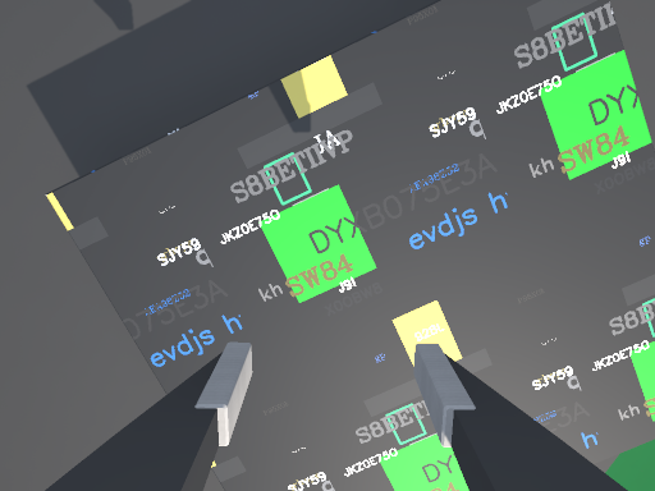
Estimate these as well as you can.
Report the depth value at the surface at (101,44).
20.0 centimeters
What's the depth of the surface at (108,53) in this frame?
20.1 centimeters
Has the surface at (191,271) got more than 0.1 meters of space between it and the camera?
Yep
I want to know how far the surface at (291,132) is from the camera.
16.4 centimeters
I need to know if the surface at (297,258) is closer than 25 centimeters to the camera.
Yep
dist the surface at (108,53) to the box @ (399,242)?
16.2 centimeters
